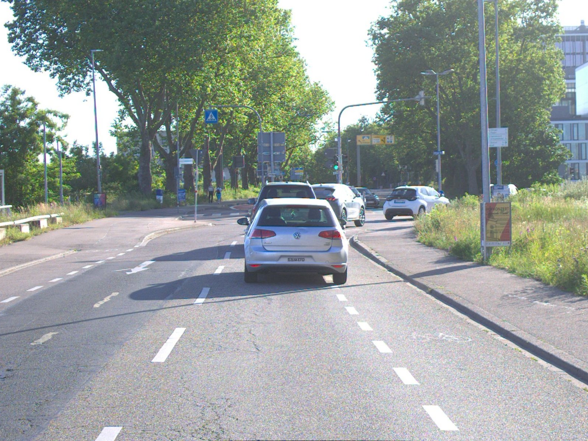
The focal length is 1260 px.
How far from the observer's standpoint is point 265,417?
884cm

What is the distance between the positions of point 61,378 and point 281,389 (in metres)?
2.11

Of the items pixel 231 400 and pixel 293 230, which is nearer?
pixel 231 400

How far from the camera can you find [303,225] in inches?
810

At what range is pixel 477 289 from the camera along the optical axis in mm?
20096

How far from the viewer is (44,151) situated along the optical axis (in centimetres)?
6352

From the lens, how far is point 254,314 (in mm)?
16500

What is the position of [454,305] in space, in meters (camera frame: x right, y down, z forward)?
(2.35, 1.24, 18.34)

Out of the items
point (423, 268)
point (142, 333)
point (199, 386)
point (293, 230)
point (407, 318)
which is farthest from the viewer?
point (423, 268)

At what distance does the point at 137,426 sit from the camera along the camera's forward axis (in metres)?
8.52

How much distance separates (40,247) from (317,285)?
18084mm

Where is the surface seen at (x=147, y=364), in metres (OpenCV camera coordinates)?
(-1.34, 1.30, 11.54)

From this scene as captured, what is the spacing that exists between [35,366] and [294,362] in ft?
7.90

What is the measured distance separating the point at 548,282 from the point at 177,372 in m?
10.9

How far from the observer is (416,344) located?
13.4 m

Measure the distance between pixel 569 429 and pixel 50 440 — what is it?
3467 mm

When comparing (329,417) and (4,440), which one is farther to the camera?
(329,417)

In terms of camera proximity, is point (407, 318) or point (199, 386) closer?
point (199, 386)

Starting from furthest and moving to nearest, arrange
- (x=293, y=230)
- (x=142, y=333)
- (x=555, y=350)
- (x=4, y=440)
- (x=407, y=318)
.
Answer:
(x=293, y=230)
(x=407, y=318)
(x=142, y=333)
(x=555, y=350)
(x=4, y=440)

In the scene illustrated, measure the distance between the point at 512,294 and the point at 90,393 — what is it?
1031 cm

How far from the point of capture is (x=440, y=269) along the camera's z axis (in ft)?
84.6

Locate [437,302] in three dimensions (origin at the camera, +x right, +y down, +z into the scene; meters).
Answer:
(2.16, 1.22, 18.93)

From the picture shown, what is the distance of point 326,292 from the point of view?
65.6ft
